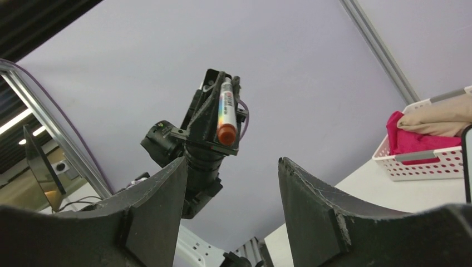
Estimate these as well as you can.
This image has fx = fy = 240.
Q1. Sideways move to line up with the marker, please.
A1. 0.1 in left

